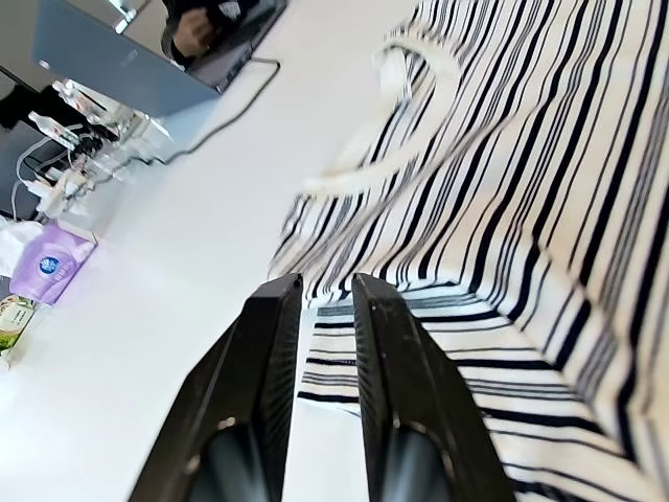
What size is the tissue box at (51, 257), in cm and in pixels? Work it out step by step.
Real size ≈ 12.2 cm
Opposite edges: (24, 296), (74, 228)
Size in pixels = √((74 − 24)² + (296 − 228)²) = 84 px
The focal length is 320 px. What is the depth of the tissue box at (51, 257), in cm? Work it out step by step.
Depth = focal length × real size / size in pixels = 320 × 12.2 / 84 = 46.5 cm
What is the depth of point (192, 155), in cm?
48.2
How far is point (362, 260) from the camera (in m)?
0.18
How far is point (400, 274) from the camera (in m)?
0.15
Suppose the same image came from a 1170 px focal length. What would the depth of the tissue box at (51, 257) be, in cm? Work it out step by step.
Depth = focal length × real size / size in pixels = 1170 × 12.2 / 84 = 169.9 cm
